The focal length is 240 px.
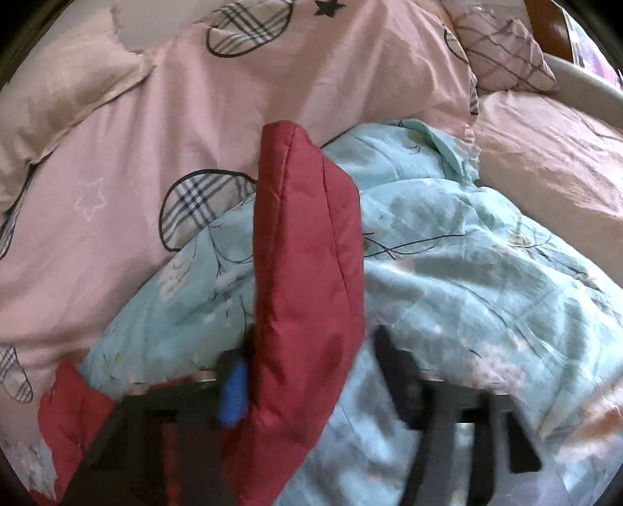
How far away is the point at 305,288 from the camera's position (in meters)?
0.100

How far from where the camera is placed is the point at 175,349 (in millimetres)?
227

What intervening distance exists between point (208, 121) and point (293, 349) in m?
0.304

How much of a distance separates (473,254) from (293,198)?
6.89 inches

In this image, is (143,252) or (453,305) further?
(143,252)

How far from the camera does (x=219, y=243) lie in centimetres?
27.4

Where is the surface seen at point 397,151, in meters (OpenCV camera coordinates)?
(0.106, -0.127, 0.271)

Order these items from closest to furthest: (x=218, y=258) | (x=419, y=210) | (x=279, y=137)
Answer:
1. (x=279, y=137)
2. (x=419, y=210)
3. (x=218, y=258)

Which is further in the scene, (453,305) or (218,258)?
(218,258)

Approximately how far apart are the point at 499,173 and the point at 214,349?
1.530 ft

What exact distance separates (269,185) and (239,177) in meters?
0.236

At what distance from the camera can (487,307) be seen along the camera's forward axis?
148 millimetres

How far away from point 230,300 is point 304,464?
0.175m

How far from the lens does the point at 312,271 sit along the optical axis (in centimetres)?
10.3

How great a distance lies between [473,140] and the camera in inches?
12.11

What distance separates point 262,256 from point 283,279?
13 mm

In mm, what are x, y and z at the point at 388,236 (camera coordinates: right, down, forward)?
(73, -16, 224)

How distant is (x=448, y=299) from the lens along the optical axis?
168mm

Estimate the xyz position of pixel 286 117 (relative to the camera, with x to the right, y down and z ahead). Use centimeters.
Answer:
(-3.2, -17.5, 27.7)

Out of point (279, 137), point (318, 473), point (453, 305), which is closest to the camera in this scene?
point (279, 137)

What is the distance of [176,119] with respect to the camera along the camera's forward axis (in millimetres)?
252

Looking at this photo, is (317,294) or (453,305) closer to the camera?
(317,294)

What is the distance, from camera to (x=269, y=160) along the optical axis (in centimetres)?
9.6
